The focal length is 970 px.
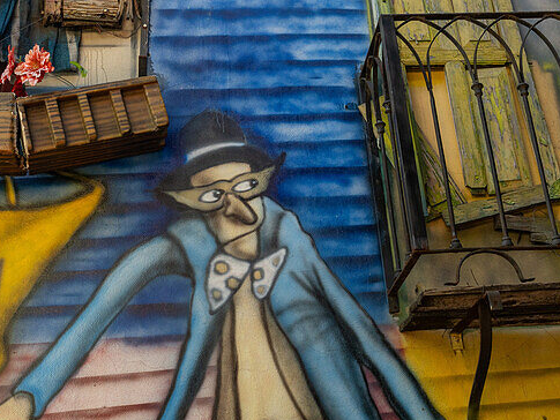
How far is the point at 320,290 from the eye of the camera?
413cm

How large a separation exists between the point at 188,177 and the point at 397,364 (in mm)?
1236

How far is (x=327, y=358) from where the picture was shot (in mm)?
3990

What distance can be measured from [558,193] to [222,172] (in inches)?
59.0

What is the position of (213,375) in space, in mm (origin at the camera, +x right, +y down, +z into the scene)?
(-271, 669, 3932)

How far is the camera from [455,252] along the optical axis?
373 centimetres

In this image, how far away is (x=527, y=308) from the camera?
3.82 meters

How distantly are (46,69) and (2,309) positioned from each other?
1.11 metres

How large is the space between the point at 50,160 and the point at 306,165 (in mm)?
1136

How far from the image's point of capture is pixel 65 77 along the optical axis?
14.7 feet

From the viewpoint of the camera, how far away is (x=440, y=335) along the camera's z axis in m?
4.06

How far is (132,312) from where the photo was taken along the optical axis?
13.3 ft

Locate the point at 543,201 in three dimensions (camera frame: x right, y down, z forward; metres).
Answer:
(1.15, -0.04, 4.22)

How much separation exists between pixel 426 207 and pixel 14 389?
73.4 inches

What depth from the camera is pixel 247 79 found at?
4.59 m

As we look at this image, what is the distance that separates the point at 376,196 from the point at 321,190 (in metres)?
0.25

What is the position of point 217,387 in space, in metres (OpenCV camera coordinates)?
(-0.25, 0.71, 3.91)

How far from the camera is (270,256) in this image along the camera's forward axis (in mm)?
4191
